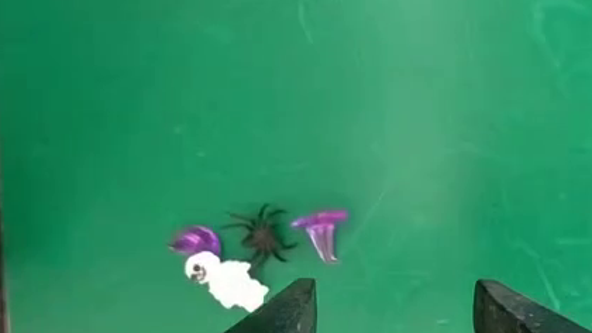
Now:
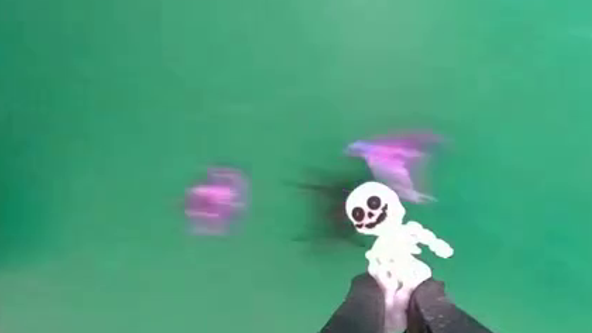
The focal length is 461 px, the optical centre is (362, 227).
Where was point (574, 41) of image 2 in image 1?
[471, 149]
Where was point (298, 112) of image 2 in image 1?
[255, 181]
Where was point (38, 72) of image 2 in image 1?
[70, 129]
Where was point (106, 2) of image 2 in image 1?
[125, 82]
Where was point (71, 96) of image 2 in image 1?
[91, 150]
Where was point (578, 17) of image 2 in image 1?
[476, 131]
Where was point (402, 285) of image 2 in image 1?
moved
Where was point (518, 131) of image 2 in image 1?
[421, 216]
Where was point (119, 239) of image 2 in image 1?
[112, 263]
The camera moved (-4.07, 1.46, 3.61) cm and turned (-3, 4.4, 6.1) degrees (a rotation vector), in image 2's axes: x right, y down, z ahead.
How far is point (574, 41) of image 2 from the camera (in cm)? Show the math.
Same point in image 1: (471, 149)
Lens distortion: small
With the camera's turn undone = (471, 149) rotated by (3, -4.4, -6.1) degrees = (425, 116)
Shift in x = 425 − 574 = -149 px
Pixels from centre = 425 − 362 = 63 px
Depth = (focal length × move right − pixels from centre × move ahead) ÷ shift = (461 × (-4.07) − 63 × 3.61) ÷ (-149) = (-1876.27 − 227.43) ÷ (-149) = -2103.7 ÷ (-149) = 14.1 cm
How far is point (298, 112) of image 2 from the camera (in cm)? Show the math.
Same point in image 1: (255, 181)
Lens distortion: small
With the camera's turn undone = (255, 181) rotated by (3, -4.4, -6.1) degrees = (210, 169)
Shift in x = 210 − 298 = -88 px
Pixels from centre = 210 − 362 = -152 px
Depth = (focal length × move right − pixels from centre × move ahead) ÷ shift = (461 × (-4.07) − (-152) × 3.61) ÷ (-88) = (-1876.27 − (-548.72)) ÷ (-88) = -1327.55 ÷ (-88) = 15.1 cm
